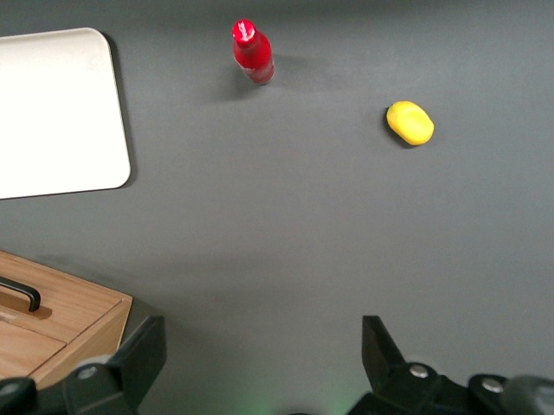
How long would a straight line from the spot at <519, 138> to the spot at <238, 58> be? Measure in centimeters. Answer: Around 48.8 centimetres
quick q: the spot at <238, 58> under 30 centimetres from the cam? Answer: No
How far back from the lens is the spot at <168, 310>? Measure in centimeters. Answer: Around 63.4 centimetres
depth from camera for the spot at <494, 91>
Measure in centimeters. Answer: Around 55.1 centimetres
In the actual world, the spot at <58, 43> is how far from the spot at <171, 107>? Measure in centimeters. Answer: Around 21.2 centimetres
Range to the spot at <519, 138>? Measure in centimeters. Answer: Around 56.4 centimetres
Please estimate how far the spot at <494, 91> lies from the spot at <168, 310>. Measure in centimeters. Answer: Around 69.8 centimetres
